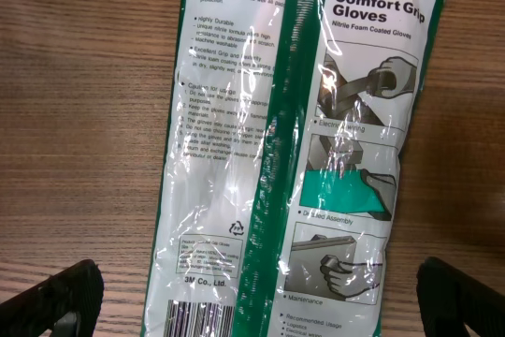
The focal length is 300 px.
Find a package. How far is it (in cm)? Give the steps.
Location: (298, 75)
Opposite edges: (165, 152), (398, 180)
Size in pixels = √((398 − 165)² + (180 − 152)²) = 235 px
Physical size ≈ 12.3 cm
Distance from the camera = focal length × physical size ÷ size in pixels = 300 × 12.3 ÷ 235 = 15.7 cm
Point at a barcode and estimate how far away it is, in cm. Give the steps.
Location: (196, 319)
Opposite edges: (166, 318), (232, 322)
Size in pixels = √((232 − 166)² + (322 − 318)²) = 66 px
Physical size ≈ 3.6 cm
Distance from the camera = focal length × physical size ÷ size in pixels = 300 × 3.6 ÷ 66 = 16.4 cm
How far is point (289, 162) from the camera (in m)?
0.16
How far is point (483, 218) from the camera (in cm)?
17.7
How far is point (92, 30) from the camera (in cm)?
16.8
